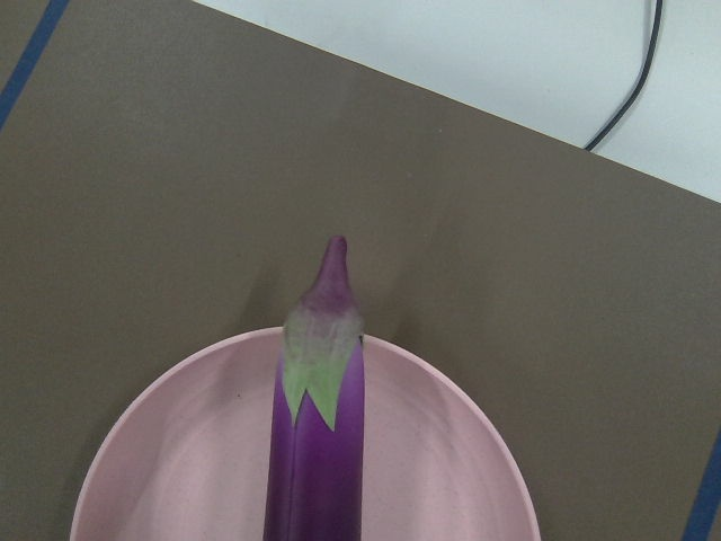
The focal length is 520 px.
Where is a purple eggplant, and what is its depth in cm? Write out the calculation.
Pixel: (317, 431)
Edges: (275, 387), (363, 391)
Size in pixels = √((363 − 275)² + (391 − 387)²) = 88 px
Physical size ≈ 3.3 cm
Depth = focal length × physical size / size in pixels = 520 × 3.3 / 88 = 19.5 cm
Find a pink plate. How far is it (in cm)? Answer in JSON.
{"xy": [178, 472], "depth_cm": 24.7}
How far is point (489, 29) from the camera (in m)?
0.376
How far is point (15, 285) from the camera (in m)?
0.272
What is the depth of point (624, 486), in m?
0.240
